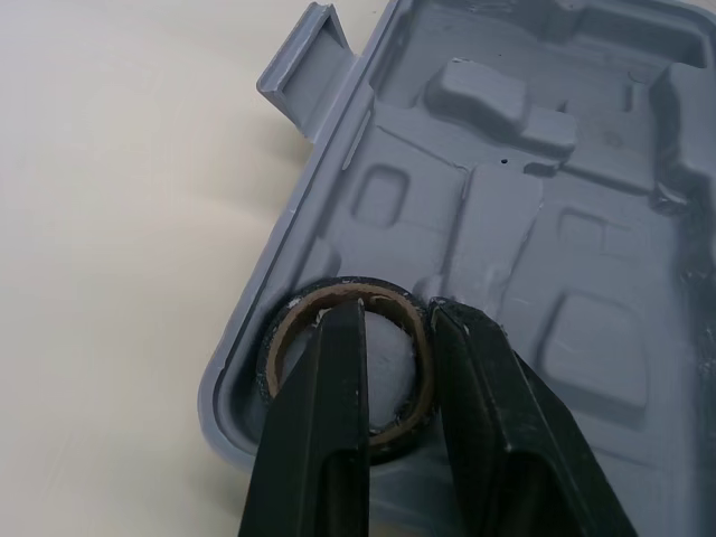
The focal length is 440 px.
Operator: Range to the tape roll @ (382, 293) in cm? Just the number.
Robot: 10.0
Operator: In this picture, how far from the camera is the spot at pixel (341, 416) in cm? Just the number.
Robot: 6.1
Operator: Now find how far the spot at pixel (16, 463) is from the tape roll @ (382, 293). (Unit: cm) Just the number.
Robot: 8.9
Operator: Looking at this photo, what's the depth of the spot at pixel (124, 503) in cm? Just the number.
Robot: 9.2
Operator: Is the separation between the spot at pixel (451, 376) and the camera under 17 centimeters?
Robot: Yes.
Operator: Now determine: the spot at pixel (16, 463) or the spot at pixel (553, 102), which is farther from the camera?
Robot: spot at pixel (553, 102)
